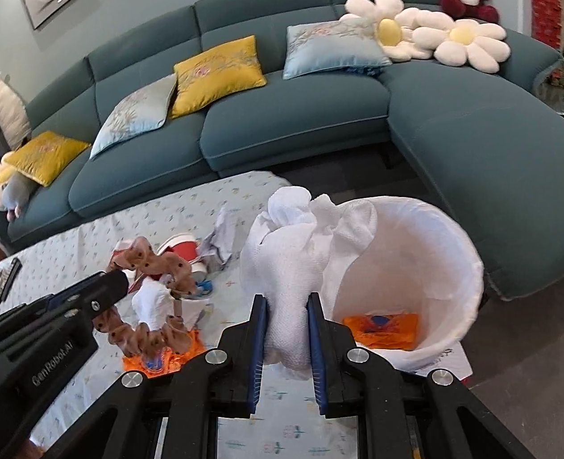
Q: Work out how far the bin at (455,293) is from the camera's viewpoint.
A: 33.4 cm
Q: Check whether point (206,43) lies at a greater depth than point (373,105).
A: Yes
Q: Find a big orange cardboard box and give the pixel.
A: Not in the image
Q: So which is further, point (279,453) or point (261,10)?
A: Point (261,10)
